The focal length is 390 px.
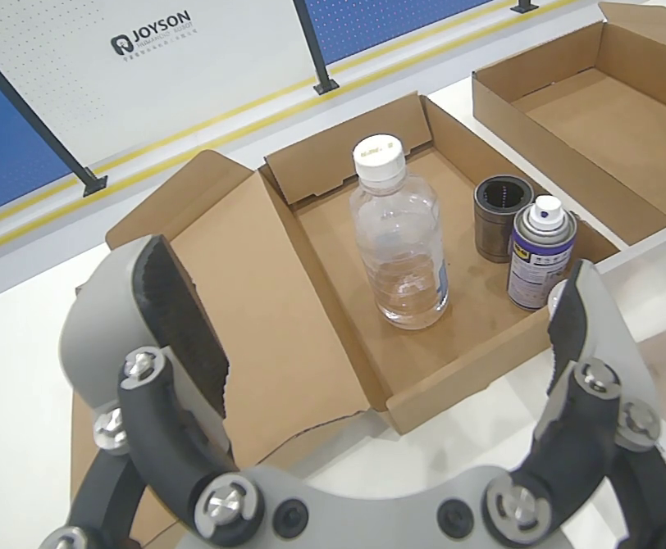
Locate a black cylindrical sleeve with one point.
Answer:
[504,209]

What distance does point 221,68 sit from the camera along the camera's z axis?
7.085ft

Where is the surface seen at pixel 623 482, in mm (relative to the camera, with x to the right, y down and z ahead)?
(58, 42, 74)

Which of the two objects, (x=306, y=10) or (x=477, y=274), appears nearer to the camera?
(x=477, y=274)

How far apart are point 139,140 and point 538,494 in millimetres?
2686

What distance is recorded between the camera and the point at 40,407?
427 millimetres

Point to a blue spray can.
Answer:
[540,262]

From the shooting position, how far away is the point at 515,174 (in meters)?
0.352

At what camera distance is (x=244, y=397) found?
30.6 centimetres

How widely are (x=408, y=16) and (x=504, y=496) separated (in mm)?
2748

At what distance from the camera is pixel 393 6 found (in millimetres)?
2174

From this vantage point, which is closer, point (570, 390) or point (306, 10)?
point (570, 390)

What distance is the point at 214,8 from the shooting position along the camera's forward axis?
1.931m

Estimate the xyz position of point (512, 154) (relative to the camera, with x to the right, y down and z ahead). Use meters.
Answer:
(0.217, -0.145, 0.448)

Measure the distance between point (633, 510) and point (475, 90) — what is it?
1.608ft

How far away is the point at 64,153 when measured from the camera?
87.93 inches

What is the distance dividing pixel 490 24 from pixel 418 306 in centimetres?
268.7

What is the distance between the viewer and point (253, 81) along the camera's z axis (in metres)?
2.266

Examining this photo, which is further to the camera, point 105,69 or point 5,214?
point 5,214

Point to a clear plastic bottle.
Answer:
(401, 259)
